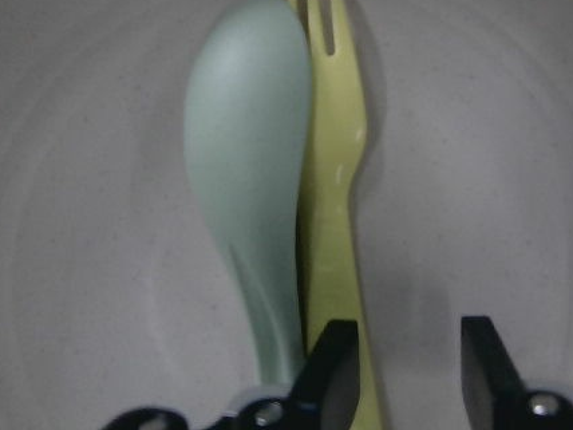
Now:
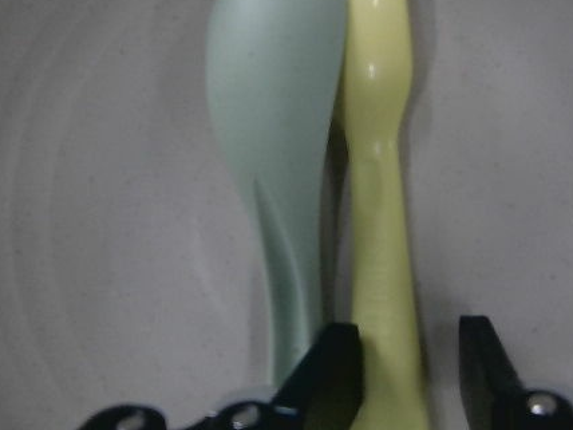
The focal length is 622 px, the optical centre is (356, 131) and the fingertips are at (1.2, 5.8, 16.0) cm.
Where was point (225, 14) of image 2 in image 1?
[202, 83]
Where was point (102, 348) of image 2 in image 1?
[60, 404]
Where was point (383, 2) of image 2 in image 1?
[336, 73]
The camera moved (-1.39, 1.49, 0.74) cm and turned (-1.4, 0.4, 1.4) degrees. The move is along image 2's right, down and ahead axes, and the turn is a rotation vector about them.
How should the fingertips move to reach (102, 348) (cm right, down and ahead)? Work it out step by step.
Match in image 1: (60, 404)
Lens distortion: small
With the camera's turn undone = (60, 404) rotated by (1.4, -0.4, -1.4) degrees = (64, 394)
Shift in y = 394 - 348 = 46 px
Pixels from centre = 394 - 131 = 263 px
Depth = (focal length * move down - pixels from centre * move ahead) / shift = (622 * 1.49 - 263 * 0.74) / 46 = (926.78 - 194.62) / 46 = 732.16 / 46 = 15.9 cm
Right of the camera = (x - centre x) * depth / focal length = (102 - 356) * 15.9 / 622 = -6.5 cm
Down from the camera = (y - centre y) * depth / focal length = (348 - 131) * 15.9 / 622 = 5.5 cm
Offset = (right, down, depth) - fingertips = (-6.5, 5.5, 15.9) - (1.2, 5.8, 16.0) = (-7.7, -0.3, -0.1) cm
Between the fingers? no
